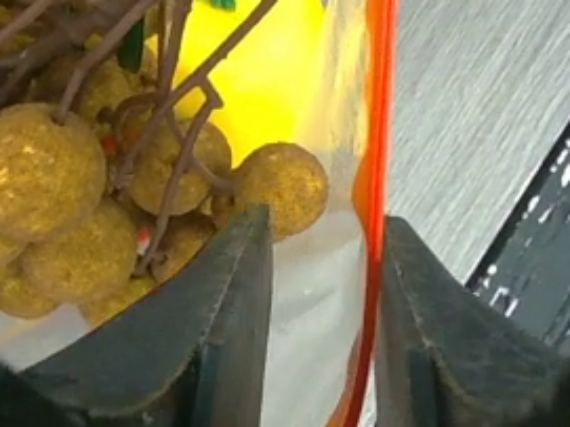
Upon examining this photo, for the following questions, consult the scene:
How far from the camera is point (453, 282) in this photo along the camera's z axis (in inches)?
4.32

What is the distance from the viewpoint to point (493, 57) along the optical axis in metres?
0.367

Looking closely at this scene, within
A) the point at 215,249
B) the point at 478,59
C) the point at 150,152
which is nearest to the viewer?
the point at 215,249

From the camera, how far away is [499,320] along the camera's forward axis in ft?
0.311

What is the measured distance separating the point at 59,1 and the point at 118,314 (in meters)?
0.081

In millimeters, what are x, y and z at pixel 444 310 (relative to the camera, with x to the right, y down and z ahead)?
(19, 12, 100)

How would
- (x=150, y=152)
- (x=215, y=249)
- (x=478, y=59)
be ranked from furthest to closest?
(x=478, y=59)
(x=150, y=152)
(x=215, y=249)

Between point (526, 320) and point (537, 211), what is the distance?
29.6cm

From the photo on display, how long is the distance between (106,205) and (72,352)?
9.9 centimetres

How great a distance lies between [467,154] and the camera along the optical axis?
368mm

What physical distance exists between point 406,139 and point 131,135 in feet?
0.670

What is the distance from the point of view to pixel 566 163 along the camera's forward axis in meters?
0.375

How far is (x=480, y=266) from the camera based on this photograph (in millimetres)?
374

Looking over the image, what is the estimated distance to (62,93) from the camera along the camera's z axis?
16.4 cm

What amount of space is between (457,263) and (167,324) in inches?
1.63

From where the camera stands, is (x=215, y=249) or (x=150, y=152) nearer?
(x=215, y=249)

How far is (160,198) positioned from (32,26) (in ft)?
0.150

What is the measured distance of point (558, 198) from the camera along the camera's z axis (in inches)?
14.81

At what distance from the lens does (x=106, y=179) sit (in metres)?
0.170

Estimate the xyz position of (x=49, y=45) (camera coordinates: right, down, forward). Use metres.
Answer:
(-0.046, -0.033, 0.161)

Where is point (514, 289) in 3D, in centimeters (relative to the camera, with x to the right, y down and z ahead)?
(10.5, 3.4, 37.5)
